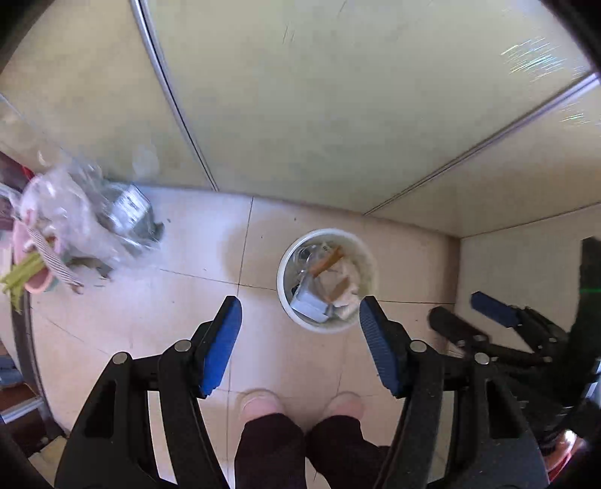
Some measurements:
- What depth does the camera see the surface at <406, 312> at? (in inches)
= 21.8
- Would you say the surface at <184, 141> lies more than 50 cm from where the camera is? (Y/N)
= N.
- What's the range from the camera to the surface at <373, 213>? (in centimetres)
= 52.1
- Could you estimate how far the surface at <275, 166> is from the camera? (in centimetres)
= 36.9
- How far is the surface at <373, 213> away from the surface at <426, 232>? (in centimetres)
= 20.4
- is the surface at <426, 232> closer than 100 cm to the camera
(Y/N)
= Y.
